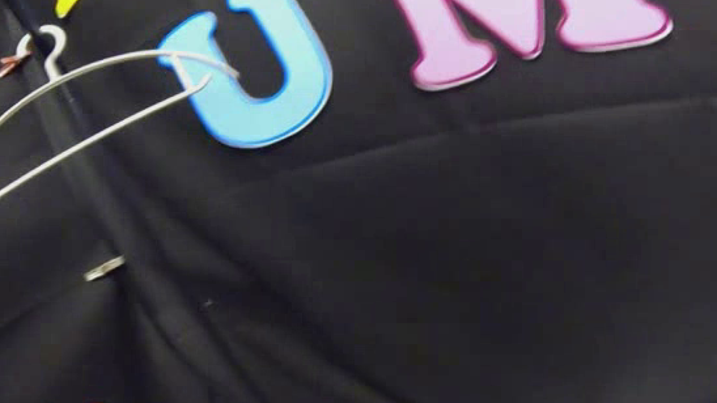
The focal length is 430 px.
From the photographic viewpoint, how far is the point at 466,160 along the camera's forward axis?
1.839ft

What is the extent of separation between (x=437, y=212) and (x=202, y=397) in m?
0.983

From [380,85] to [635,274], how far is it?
0.480 metres

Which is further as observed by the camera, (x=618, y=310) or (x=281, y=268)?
(x=281, y=268)

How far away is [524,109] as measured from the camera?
496 millimetres

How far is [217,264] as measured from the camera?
88.3 centimetres

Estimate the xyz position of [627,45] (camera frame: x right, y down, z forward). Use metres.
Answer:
(0.328, -0.228, 0.392)

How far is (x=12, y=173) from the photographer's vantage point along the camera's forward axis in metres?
0.759

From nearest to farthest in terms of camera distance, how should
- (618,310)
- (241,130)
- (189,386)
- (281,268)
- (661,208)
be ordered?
1. (661,208)
2. (618,310)
3. (241,130)
4. (281,268)
5. (189,386)

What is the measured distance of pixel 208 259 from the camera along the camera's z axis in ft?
2.905

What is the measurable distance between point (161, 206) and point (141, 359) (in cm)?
50.3

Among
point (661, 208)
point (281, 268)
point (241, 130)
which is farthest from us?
point (281, 268)

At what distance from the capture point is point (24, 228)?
785mm

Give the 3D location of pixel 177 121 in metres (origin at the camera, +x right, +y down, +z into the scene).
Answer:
(-0.339, -0.185, 0.732)

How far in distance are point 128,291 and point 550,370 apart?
1.007 metres

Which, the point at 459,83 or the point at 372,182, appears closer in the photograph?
the point at 459,83

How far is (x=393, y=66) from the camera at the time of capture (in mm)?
546

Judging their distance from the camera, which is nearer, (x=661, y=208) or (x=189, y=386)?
(x=661, y=208)

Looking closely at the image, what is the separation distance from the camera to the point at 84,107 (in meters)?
0.797

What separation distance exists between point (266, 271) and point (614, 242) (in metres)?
0.634

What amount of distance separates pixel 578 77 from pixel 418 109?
0.226 metres

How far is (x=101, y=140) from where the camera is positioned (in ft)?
2.688

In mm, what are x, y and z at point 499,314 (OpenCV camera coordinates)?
(238, 204, 639)
